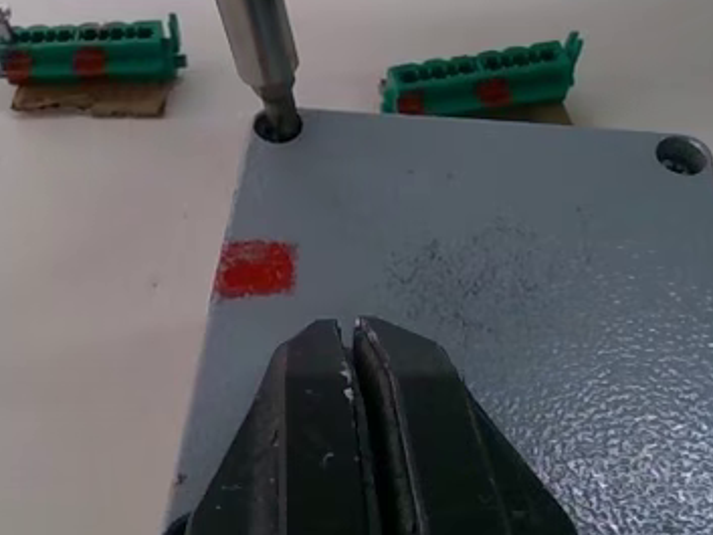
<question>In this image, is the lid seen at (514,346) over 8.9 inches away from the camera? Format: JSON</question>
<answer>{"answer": false}</answer>
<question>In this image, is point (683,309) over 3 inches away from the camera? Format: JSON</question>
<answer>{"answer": true}</answer>
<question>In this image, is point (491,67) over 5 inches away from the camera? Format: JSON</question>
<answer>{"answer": true}</answer>
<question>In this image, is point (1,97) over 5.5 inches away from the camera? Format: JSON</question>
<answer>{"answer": true}</answer>
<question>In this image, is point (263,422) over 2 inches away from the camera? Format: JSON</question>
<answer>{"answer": true}</answer>
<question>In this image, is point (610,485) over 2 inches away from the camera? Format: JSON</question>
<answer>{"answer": true}</answer>
